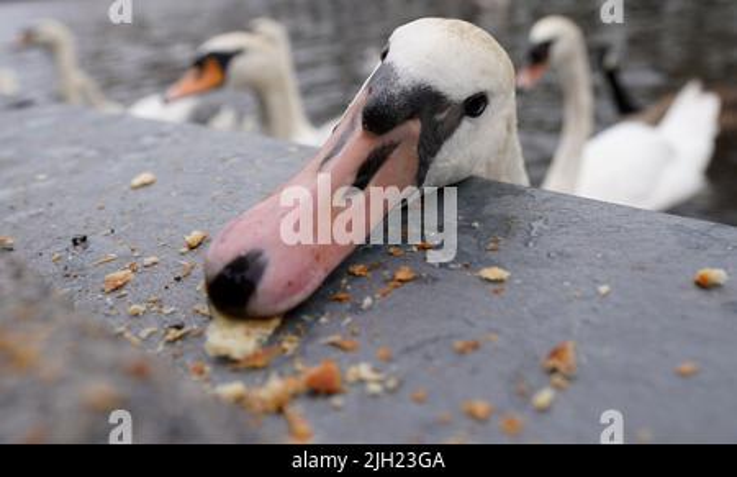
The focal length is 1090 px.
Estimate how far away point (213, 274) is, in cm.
39.1
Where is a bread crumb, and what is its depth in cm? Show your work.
Position in the image: (238, 336)
Edge pixels: (205, 345), (280, 323)
Size in pixels = √((280 − 205)² + (345 − 323)²) = 78 px
Physical size ≈ 2.8 cm
Distance = focal length × physical size ÷ size in pixels = 1090 × 2.8 ÷ 78 = 39.1 cm
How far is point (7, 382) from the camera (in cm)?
29.1
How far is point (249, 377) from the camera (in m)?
0.379
